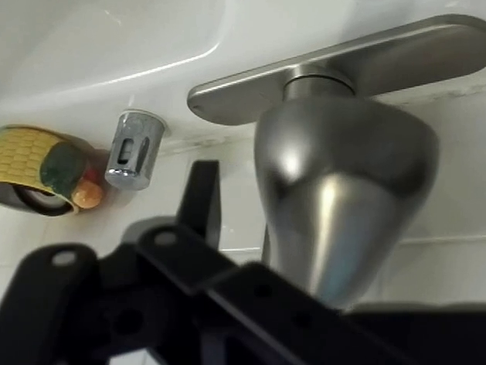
Which way does the chrome cylinder at x=135, y=150 travel if it's shoved outward, away from the photo's middle, right or left?
Options: left | right

left

If the chrome cylinder at x=135, y=150 were shoved to the left across the picture, would it head toward the edge or the middle?
Options: the edge | the middle

the edge

